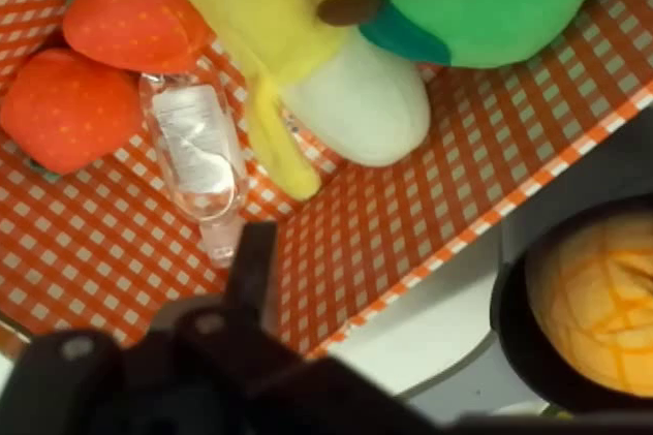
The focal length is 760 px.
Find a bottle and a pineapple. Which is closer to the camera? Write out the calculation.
Bottle: pixel (199, 146), depth ≈ 33.6 cm
Pineapple: pixel (622, 308), depth ≈ 25.9 cm
Comparison: 25.9 < 33.6
Closer to the camera: pineapple
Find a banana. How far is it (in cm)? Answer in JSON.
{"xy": [276, 17], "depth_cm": 24.9}
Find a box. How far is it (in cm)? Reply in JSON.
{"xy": [484, 142], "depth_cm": 26.7}
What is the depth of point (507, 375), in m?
0.306
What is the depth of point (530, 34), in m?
0.244
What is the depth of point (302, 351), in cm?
28.3
